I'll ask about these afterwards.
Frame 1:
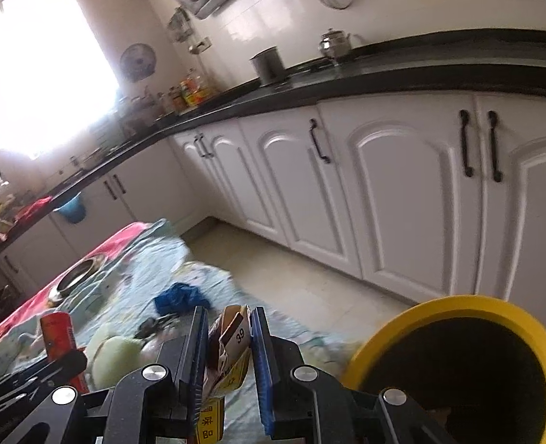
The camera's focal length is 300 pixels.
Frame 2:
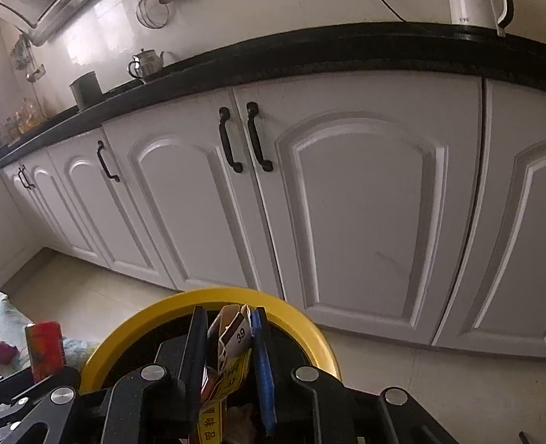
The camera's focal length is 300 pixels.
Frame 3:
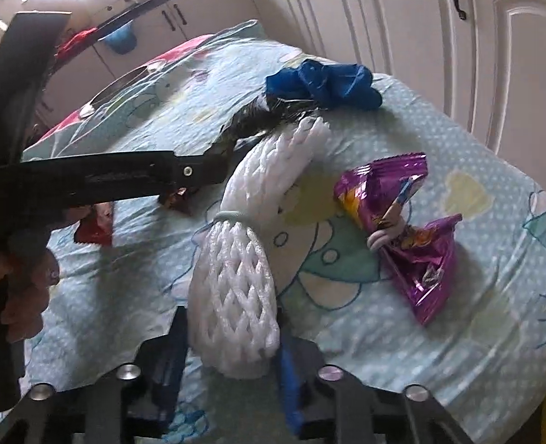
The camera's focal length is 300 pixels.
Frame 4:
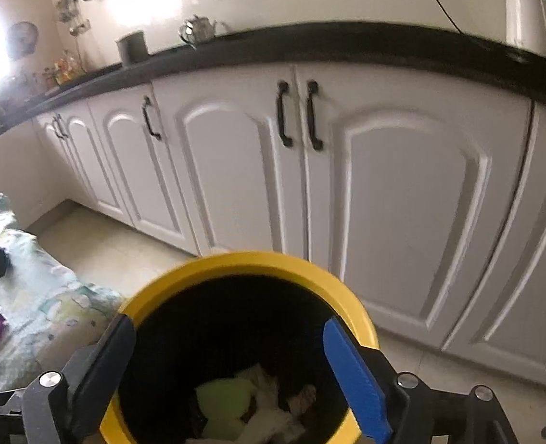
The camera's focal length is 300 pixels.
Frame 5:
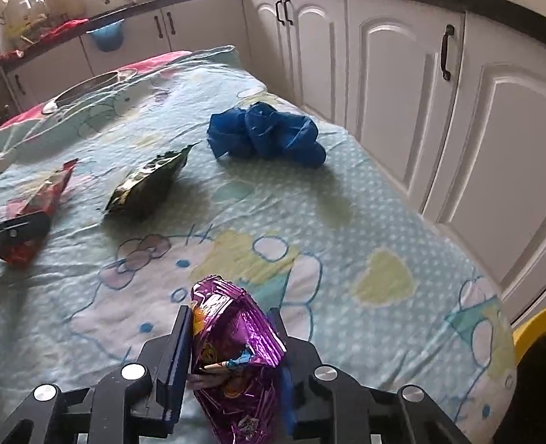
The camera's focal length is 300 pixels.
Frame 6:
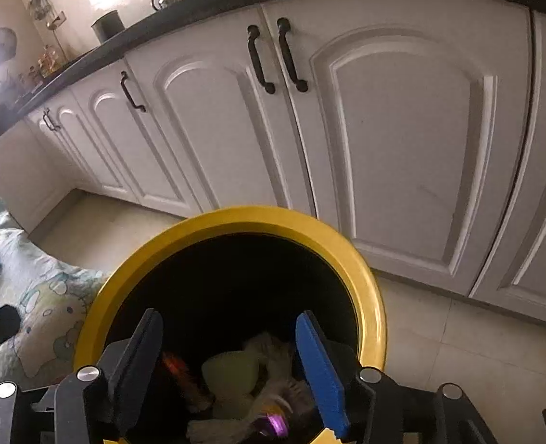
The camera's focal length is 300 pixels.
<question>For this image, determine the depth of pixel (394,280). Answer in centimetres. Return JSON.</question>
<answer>{"answer_cm": 74}</answer>
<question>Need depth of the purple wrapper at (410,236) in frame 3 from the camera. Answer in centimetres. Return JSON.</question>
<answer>{"answer_cm": 12}</answer>
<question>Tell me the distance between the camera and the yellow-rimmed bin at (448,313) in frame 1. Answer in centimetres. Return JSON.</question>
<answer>{"answer_cm": 30}</answer>
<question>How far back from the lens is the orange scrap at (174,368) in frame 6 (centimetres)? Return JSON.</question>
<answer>{"answer_cm": 32}</answer>
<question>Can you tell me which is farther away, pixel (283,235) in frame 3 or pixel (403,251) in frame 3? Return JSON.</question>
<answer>{"answer": "pixel (283,235) in frame 3"}</answer>
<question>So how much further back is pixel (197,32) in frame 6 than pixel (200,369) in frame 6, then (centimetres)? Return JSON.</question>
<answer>{"answer_cm": 8}</answer>
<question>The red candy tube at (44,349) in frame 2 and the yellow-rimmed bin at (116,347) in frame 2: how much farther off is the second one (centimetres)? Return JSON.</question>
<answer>{"answer_cm": 15}</answer>
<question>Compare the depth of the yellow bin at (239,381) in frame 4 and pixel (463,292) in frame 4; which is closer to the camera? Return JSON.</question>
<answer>{"answer": "yellow bin at (239,381) in frame 4"}</answer>
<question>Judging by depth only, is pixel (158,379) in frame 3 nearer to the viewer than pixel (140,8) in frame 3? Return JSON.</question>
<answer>{"answer": true}</answer>
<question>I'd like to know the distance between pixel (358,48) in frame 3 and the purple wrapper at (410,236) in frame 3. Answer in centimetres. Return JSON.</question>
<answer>{"answer_cm": 99}</answer>
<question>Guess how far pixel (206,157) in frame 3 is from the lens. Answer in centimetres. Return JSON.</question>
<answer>{"answer_cm": 17}</answer>
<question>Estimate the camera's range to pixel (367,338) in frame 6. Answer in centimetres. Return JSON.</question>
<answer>{"answer_cm": 18}</answer>
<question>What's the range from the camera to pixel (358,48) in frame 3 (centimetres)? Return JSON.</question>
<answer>{"answer_cm": 87}</answer>
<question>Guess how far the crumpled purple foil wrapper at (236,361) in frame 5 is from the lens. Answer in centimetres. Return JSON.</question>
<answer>{"answer_cm": 9}</answer>
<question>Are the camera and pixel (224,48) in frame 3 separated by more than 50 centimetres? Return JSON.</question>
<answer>{"answer": false}</answer>
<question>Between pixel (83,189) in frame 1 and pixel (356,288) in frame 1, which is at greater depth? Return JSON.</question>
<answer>{"answer": "pixel (83,189) in frame 1"}</answer>
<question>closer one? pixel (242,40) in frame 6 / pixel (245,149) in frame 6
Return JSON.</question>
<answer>{"answer": "pixel (242,40) in frame 6"}</answer>
